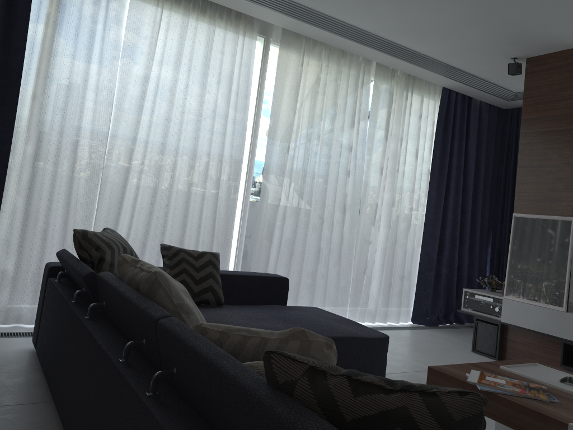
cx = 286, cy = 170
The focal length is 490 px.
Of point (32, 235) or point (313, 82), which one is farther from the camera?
point (313, 82)

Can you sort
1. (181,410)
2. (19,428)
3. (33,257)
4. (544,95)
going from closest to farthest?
1. (181,410)
2. (19,428)
3. (33,257)
4. (544,95)

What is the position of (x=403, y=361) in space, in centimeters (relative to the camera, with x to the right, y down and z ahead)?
(85, 139, 362)

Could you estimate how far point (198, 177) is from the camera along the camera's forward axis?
3.99 meters

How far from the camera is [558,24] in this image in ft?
11.7

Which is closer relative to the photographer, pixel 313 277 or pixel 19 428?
pixel 19 428

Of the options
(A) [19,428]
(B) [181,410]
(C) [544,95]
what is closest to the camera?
(B) [181,410]

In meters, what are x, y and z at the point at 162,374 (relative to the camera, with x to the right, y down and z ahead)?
(-0.32, 0.52, 1.28)

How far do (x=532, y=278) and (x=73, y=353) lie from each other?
11.1 ft

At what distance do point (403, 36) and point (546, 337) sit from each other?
2616 millimetres

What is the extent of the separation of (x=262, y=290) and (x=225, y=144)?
4.19ft

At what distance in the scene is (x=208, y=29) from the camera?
399 centimetres

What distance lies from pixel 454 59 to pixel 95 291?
370cm

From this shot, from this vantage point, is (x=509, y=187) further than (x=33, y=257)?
Yes

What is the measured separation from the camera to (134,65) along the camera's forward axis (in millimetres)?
3712

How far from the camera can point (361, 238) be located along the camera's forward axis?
484 cm

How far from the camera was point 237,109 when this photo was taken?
4.17 metres

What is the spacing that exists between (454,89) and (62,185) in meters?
4.06

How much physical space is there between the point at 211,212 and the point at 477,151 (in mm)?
3387

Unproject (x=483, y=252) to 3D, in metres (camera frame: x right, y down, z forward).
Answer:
(2.30, 0.95, 5.76)

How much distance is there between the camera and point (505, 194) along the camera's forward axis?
582 cm

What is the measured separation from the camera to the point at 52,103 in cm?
342

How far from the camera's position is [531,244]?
3950 mm
